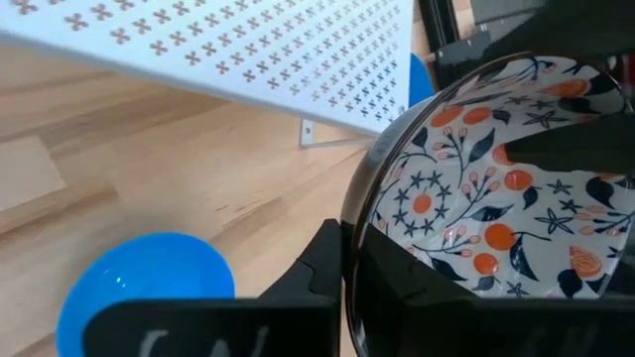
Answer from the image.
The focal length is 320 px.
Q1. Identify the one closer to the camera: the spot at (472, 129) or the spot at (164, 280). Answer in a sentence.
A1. The spot at (472, 129) is closer to the camera.

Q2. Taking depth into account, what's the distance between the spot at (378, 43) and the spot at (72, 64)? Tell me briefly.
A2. About 23.6cm.

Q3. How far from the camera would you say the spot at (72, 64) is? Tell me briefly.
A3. Somewhere near 24.1cm.

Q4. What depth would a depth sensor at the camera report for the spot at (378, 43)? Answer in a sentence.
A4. The camera is 25.7cm from the spot at (378, 43).

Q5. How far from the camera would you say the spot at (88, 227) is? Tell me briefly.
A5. 24.7cm.

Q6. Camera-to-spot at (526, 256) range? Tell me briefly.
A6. Maybe 14.6cm.

